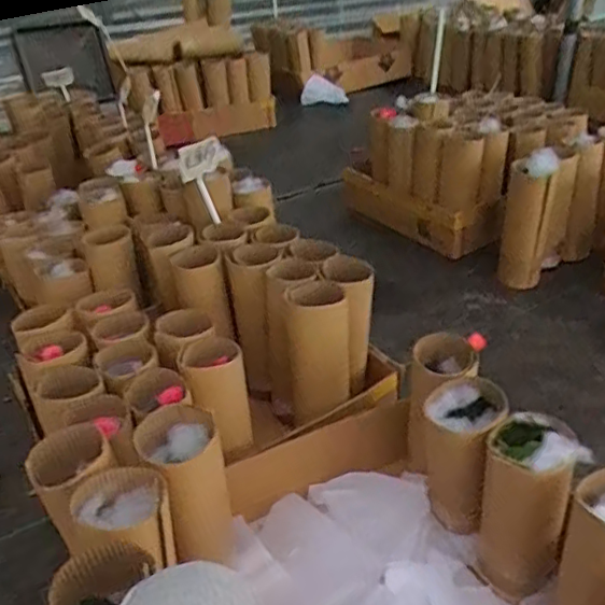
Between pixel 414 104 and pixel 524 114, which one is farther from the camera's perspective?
pixel 524 114

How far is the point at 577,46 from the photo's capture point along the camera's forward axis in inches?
94.22

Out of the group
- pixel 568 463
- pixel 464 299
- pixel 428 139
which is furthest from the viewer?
pixel 428 139

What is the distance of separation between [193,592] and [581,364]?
3.563ft

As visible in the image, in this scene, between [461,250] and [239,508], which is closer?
[239,508]

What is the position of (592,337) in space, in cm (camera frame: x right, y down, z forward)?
(61.3, 7.4, 133.5)

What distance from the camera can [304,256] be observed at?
114.4cm

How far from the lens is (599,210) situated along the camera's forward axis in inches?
59.04

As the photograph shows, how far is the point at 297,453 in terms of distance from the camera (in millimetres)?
971

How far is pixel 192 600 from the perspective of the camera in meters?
0.36

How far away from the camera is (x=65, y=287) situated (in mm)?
1322

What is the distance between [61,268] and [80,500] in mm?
663

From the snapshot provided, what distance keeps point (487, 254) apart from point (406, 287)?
0.24 m

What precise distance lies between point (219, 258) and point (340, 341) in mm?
278

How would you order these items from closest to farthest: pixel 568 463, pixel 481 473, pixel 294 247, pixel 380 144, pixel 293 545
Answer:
1. pixel 568 463
2. pixel 481 473
3. pixel 293 545
4. pixel 294 247
5. pixel 380 144

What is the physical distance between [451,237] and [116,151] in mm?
1099

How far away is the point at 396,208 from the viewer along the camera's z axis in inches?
70.62

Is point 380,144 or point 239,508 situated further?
point 380,144

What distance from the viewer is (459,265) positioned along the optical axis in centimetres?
162.4

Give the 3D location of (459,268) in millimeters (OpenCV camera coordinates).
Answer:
(399, -86, 1609)

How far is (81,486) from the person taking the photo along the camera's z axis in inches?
26.32

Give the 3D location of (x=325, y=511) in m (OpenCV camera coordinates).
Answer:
(0.035, 0.315, 0.951)

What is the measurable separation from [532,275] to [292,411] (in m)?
0.72
